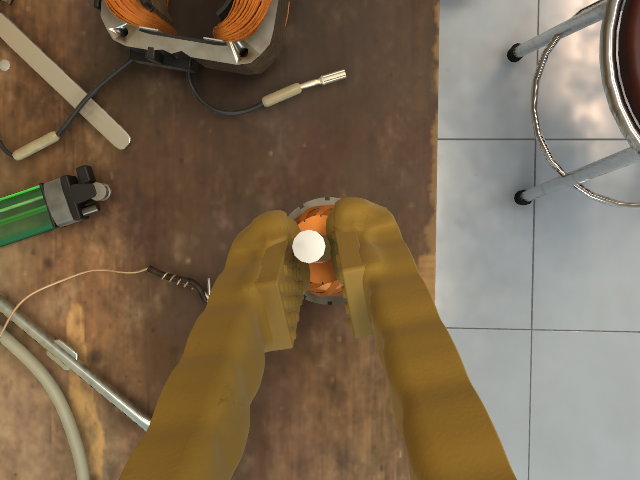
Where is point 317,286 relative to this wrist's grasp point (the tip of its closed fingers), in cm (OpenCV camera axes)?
(0.0, 1.3, 3.2)

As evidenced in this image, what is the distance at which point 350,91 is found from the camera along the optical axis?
285 mm

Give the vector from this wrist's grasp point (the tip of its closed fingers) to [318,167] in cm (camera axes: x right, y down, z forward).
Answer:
(0.0, -3.7, 11.3)

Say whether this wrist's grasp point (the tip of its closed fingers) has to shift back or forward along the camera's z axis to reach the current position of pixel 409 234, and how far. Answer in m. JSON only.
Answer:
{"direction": "forward", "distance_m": 0.112}

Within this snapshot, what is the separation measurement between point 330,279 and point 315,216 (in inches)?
0.78

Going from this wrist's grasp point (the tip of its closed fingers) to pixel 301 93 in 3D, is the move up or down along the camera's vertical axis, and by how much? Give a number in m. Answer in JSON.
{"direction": "up", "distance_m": 0.071}

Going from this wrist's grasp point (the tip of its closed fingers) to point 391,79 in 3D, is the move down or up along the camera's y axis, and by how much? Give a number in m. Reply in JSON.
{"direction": "up", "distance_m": 0.077}

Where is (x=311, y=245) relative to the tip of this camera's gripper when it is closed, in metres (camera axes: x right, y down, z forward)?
(-0.001, -0.001, -0.026)

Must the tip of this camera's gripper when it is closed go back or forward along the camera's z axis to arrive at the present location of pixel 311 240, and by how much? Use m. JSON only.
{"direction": "back", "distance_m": 0.026}

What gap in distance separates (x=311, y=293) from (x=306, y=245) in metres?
0.073

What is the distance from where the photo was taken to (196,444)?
3.62 inches

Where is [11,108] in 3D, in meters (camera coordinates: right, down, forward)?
(-0.149, -0.063, 0.296)

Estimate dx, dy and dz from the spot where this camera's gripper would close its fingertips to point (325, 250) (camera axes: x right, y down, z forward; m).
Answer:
(0.002, 0.000, -0.023)

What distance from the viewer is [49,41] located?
29.3 cm

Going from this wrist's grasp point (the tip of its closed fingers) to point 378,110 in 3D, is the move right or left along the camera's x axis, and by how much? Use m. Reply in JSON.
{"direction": "right", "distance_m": 0.028}

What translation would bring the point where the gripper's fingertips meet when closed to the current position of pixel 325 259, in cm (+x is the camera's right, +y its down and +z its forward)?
(0.2, 0.3, -0.4)

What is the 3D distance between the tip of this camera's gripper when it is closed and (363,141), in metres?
0.123

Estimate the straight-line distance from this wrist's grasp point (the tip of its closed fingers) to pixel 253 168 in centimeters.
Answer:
12.5

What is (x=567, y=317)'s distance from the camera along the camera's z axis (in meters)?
0.968
